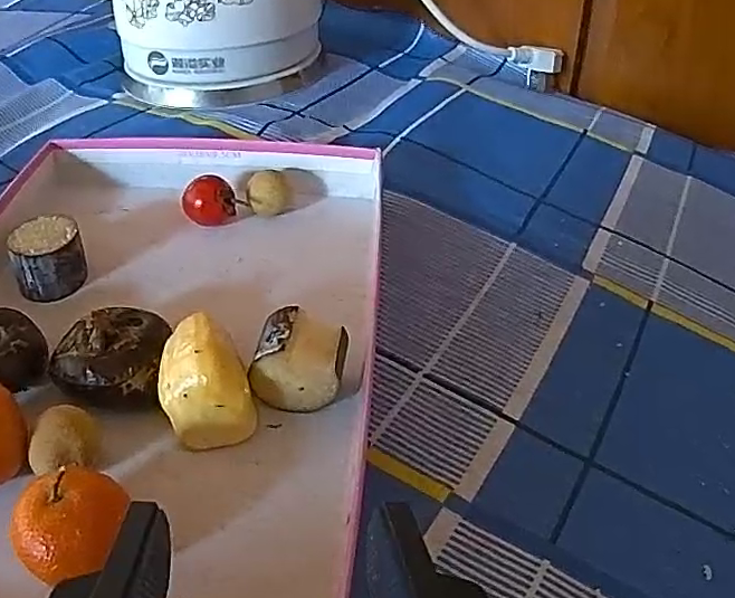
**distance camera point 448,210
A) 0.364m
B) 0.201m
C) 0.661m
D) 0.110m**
A

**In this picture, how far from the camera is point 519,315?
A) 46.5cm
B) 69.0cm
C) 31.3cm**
C

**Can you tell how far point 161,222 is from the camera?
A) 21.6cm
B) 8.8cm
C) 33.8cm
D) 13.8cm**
C

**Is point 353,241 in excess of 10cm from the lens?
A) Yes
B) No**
A

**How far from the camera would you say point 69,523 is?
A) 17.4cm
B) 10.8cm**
A

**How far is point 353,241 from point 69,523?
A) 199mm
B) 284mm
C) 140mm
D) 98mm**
A

